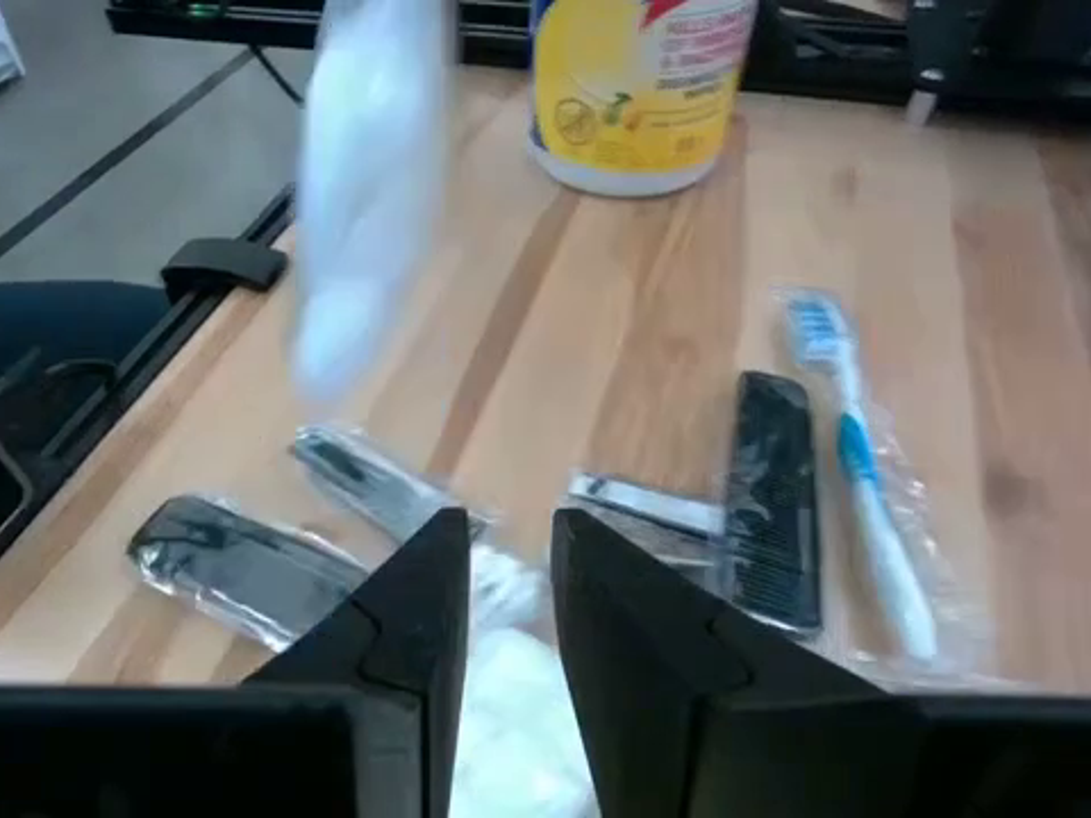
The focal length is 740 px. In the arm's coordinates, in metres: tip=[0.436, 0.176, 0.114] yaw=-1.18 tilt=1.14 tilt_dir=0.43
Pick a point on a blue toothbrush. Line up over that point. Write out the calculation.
Blue toothbrush: pixel (821, 337)
Where the gripper would land: (514, 775)
Gap right in the picture ≈ 0.134 m
Gap up in the picture ≈ 0.164 m
Picture right, in the arm's axes = (cos(yaw), sin(yaw)) = (cos(-1.18), sin(-1.18)) = (0.381, -0.925)
Picture up, in the arm's axes = (-sin(yaw), cos(yaw)) = (0.925, 0.381)
Move = gap right · picture right + gap up · picture up = 0.134 · (0.381, -0.925) + 0.164 · (0.925, 0.381) = (0.203, -0.061) m
New position = tip + move = (0.436, 0.176) + (0.203, -0.061) = (0.639, 0.115) m
Distance to move = √(0.203² + (-0.061)²) = 0.212 m
Lined up already (within 0.02 m)? 0.212 ≥ 0.02, so no
